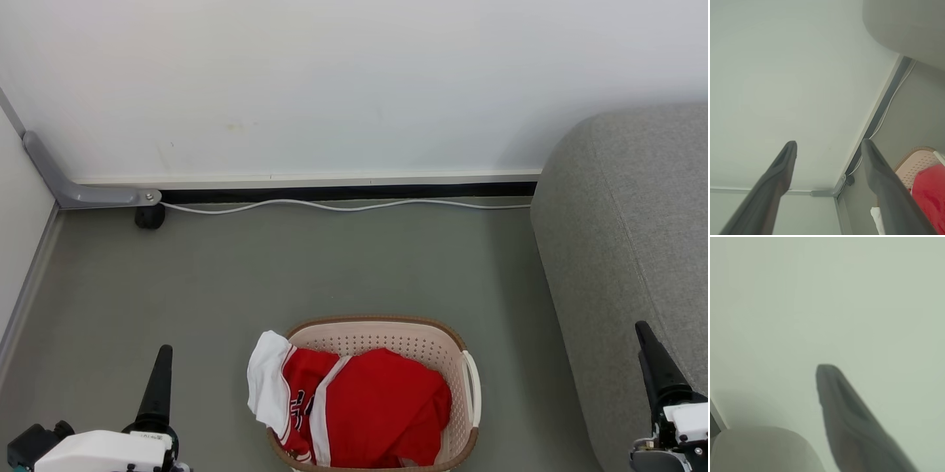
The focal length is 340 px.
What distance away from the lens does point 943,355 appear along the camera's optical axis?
0.852 metres

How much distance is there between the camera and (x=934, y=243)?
2.319 ft

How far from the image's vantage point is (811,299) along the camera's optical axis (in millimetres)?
769

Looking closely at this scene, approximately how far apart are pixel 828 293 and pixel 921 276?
188 millimetres

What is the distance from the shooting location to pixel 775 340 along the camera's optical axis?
32.80 inches

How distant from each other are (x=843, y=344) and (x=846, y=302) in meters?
0.112

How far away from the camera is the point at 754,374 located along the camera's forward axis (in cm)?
89.4

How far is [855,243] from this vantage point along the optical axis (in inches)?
27.65

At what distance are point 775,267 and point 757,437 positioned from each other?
0.402m

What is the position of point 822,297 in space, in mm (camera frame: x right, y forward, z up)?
(-11, 767, 126)

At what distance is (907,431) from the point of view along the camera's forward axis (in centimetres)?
99.4

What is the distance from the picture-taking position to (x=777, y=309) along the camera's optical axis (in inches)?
30.89

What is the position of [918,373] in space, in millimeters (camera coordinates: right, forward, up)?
(213, 881, -43)

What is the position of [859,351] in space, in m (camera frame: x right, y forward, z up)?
(0.074, 0.848, 0.009)

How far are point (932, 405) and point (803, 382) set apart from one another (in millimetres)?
330

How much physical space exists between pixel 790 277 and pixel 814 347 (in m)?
0.188

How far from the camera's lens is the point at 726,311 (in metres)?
0.786

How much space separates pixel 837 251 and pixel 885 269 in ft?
0.349
